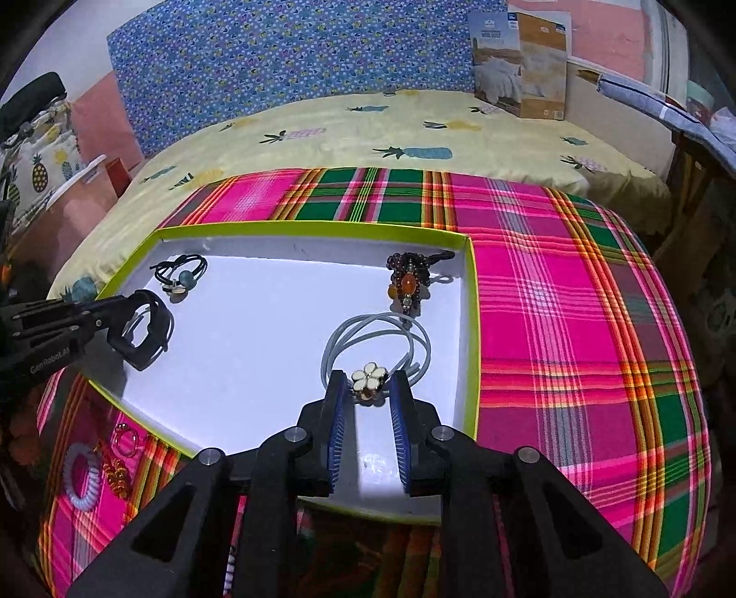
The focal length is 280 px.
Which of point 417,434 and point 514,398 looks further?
point 514,398

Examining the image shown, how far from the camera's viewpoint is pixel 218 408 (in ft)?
0.437

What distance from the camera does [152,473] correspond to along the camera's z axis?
0.106 meters

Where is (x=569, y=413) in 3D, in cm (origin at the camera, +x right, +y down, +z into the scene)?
(10.8, 5.6, 11.5)

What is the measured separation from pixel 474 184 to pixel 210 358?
290mm

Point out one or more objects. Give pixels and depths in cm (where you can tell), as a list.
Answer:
- flower charm (368, 377): 12.6 cm
- green-rimmed tray (469, 322): 13.0 cm
- grey cord hair tie (375, 343)
- plaid cloth (574, 322): 15.0 cm

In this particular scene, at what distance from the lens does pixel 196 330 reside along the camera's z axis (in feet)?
0.553

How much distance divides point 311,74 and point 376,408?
4.541 feet

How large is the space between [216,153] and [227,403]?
34.91 inches

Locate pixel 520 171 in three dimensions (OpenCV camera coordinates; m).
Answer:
(0.311, -0.277, 0.460)

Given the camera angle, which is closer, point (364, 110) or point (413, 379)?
point (413, 379)

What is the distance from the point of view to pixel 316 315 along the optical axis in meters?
0.170

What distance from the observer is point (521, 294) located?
169 millimetres

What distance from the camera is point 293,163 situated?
0.535 meters

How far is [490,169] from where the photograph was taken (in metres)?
0.463

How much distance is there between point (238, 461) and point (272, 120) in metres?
1.179

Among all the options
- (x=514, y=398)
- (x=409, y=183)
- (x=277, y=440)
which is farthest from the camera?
(x=409, y=183)

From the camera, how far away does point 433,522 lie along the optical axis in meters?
0.089
